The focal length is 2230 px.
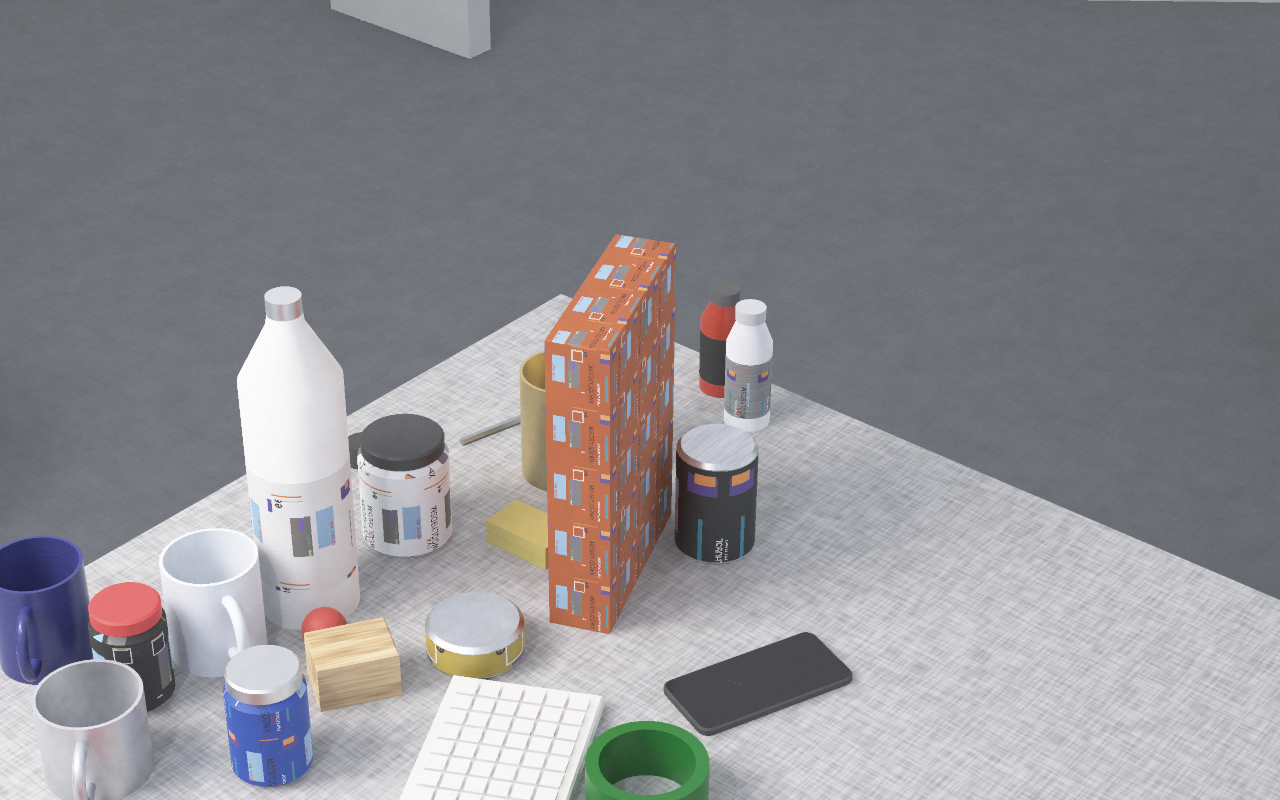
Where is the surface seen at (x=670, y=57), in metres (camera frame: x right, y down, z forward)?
(0.067, -0.758, 4.923)

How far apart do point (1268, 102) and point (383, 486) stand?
3254 millimetres

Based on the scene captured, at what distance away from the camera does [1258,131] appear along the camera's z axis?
15.174 ft

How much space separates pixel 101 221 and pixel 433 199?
0.634 metres

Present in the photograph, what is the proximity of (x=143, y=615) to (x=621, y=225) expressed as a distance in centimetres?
253.1

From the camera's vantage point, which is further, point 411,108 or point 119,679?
point 411,108

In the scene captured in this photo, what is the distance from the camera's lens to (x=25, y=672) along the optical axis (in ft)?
5.985

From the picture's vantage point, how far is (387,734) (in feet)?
5.995

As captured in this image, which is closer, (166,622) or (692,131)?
(166,622)

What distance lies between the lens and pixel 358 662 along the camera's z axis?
1.835 metres

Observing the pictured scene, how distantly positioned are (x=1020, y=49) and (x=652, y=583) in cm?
323.1

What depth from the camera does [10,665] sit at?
73.81 inches

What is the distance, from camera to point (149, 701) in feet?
6.028

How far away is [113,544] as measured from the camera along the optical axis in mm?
3371

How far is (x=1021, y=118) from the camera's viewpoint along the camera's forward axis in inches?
183.86

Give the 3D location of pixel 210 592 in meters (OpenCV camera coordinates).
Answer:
(-0.355, 0.159, 1.840)
